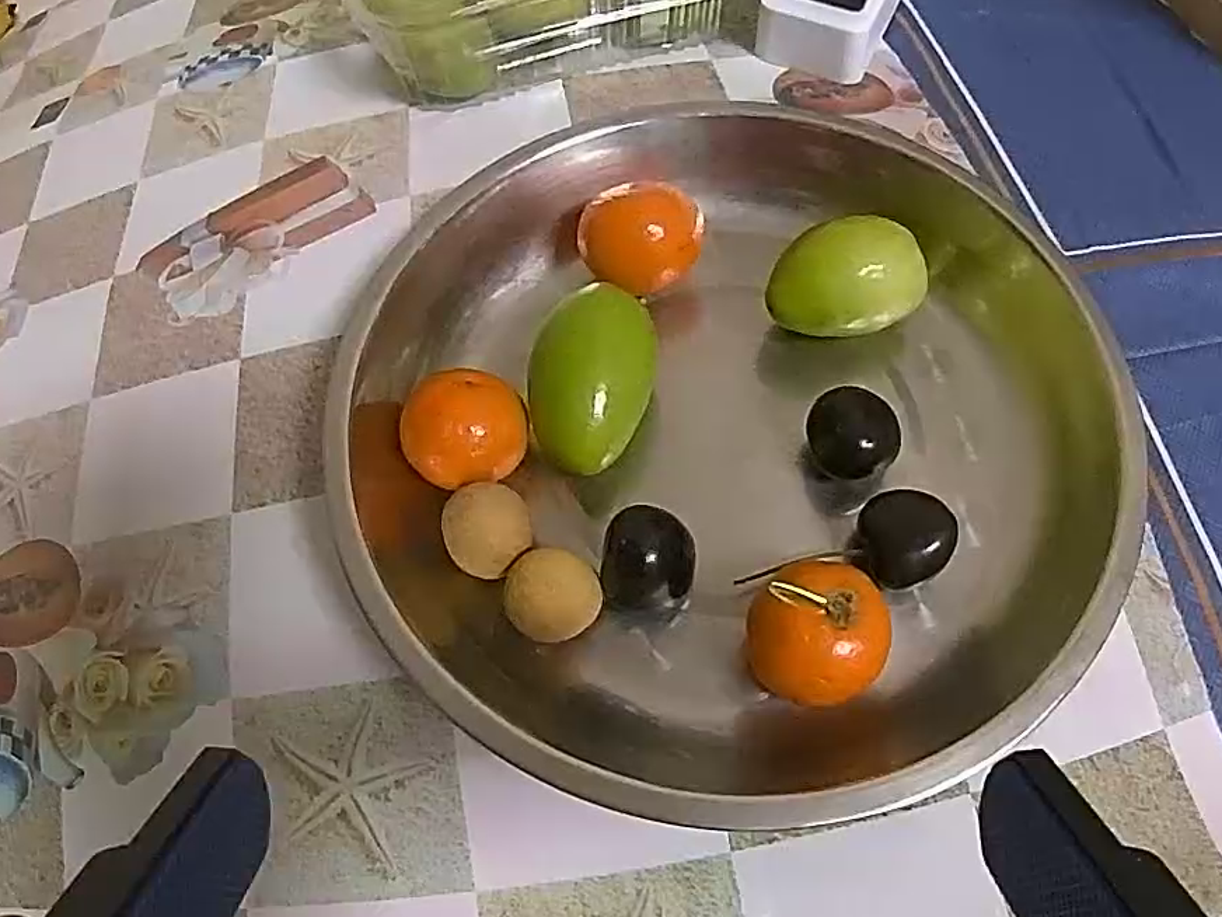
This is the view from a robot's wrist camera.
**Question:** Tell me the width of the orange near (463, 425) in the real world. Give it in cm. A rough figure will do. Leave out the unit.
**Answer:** 4

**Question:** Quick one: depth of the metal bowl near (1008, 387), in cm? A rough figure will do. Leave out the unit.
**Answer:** 25

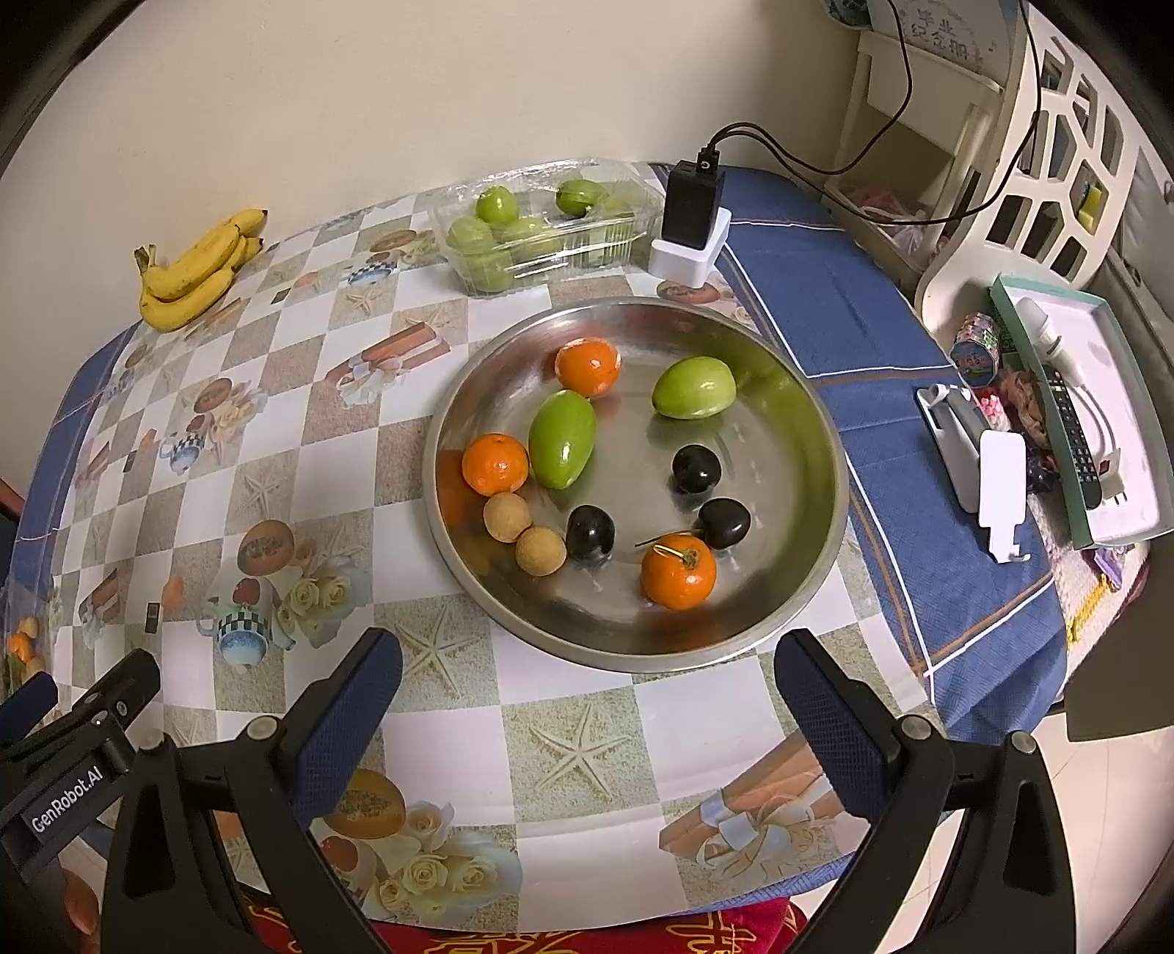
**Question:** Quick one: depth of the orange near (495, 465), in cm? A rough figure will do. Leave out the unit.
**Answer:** 23

